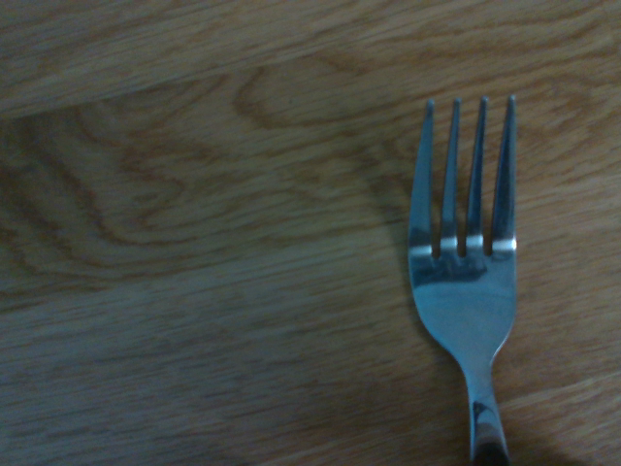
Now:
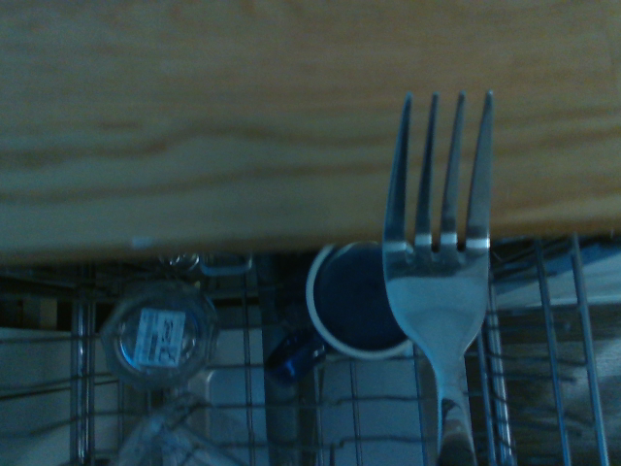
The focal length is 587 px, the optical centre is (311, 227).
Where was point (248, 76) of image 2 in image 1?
out of view
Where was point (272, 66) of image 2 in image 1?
out of view
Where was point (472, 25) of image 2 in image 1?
out of view
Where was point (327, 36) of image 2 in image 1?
out of view
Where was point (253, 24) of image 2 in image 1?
out of view
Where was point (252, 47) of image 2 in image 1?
out of view
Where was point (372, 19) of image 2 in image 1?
out of view
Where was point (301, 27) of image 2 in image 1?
out of view
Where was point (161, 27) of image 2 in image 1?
out of view
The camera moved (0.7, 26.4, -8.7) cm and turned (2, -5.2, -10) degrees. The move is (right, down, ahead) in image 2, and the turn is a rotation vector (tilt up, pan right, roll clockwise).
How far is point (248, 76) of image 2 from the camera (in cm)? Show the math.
Same point in image 1: out of view, so can't triangulate
Depth by eye ~ 20.6 cm
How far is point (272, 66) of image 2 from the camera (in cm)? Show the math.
Same point in image 1: out of view, so can't triangulate
Depth by eye ~ 20.6 cm
